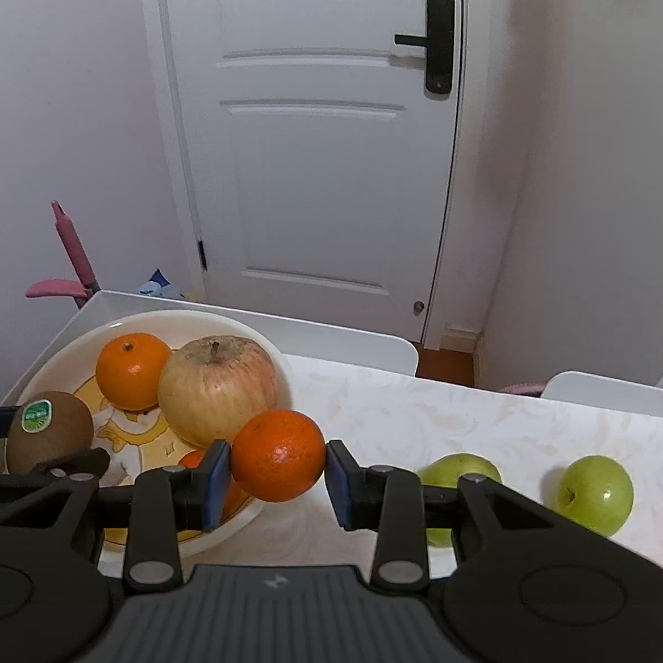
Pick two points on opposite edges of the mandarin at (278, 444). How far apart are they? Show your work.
Real size ~ 3.1 cm
Opposite edges: (278, 409), (278, 502)
Size in the image = 502 - 409 = 93 px
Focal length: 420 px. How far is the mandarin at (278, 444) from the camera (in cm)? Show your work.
Distance from the camera = focal length * real size / size in the image = 420 * 3.1 / 93 = 14.0 cm
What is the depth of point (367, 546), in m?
0.22
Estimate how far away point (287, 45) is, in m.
0.86
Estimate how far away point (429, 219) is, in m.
1.08
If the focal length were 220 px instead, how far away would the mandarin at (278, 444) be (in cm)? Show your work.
Distance from the camera = focal length * real size / size in the image = 220 * 3.1 / 93 = 7.3 cm
